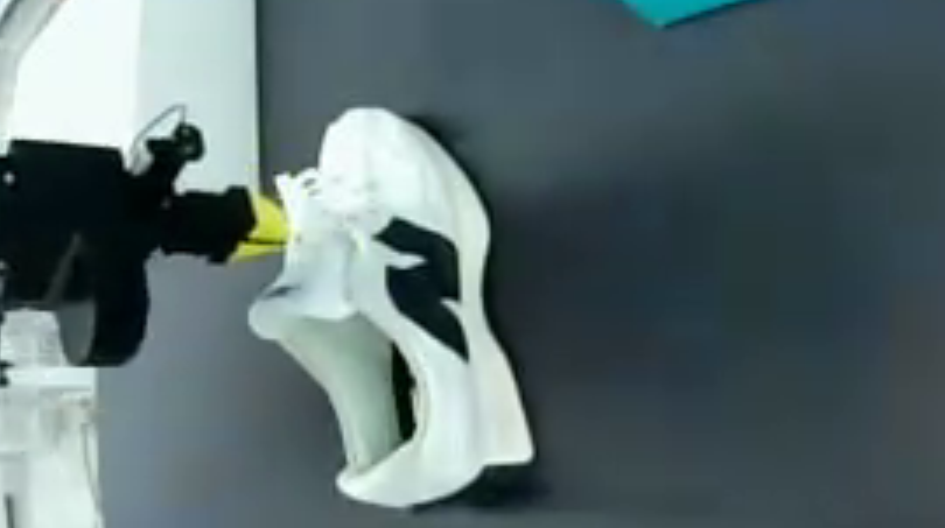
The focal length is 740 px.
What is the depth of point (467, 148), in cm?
51.8
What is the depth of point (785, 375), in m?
0.355
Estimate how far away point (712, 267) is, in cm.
38.9
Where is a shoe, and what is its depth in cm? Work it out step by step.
Position in the image: (379, 284)
Opposite edges: (256, 333), (479, 290)
Apparent span = sqrt((479 - 256)**2 + (333 - 290)**2) = 227 px
Physical span ~ 14.7 cm
Distance = focal length * physical span / apparent span = 740 * 14.7 / 227 = 47.9 cm
